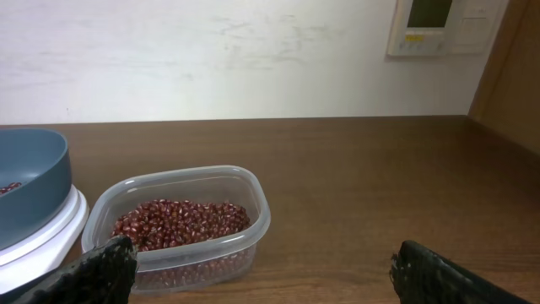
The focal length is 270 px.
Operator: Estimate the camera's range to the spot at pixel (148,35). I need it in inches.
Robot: 20.6
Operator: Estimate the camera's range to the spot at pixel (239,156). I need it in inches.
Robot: 18.9
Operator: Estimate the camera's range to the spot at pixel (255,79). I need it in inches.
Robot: 23.1
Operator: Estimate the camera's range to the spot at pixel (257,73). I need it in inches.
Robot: 22.8
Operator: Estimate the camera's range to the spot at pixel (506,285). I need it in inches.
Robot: 10.7
